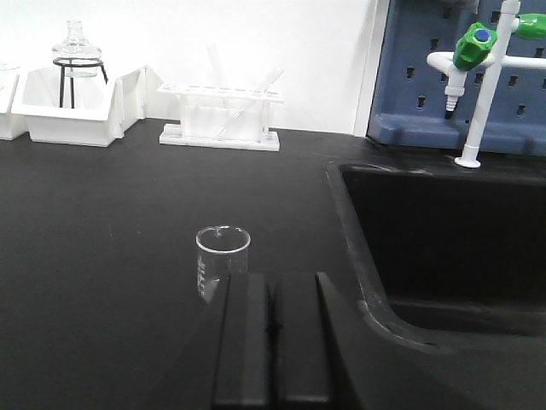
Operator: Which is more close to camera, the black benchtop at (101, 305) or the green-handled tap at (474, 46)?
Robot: black benchtop
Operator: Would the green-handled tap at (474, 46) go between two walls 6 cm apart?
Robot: Yes
